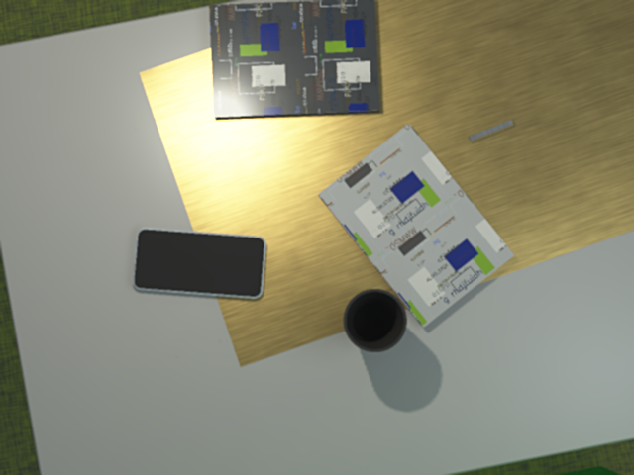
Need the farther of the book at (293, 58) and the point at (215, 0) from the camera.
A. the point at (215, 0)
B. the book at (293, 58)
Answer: A
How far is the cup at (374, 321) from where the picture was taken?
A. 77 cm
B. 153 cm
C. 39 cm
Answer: B
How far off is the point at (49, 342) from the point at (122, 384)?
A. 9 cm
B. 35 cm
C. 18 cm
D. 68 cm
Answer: A
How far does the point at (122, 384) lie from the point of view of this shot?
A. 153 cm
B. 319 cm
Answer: A
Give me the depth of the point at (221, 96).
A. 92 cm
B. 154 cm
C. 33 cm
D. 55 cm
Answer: B
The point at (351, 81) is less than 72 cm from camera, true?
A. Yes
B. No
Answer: B
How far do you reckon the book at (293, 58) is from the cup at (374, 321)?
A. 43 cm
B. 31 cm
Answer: B
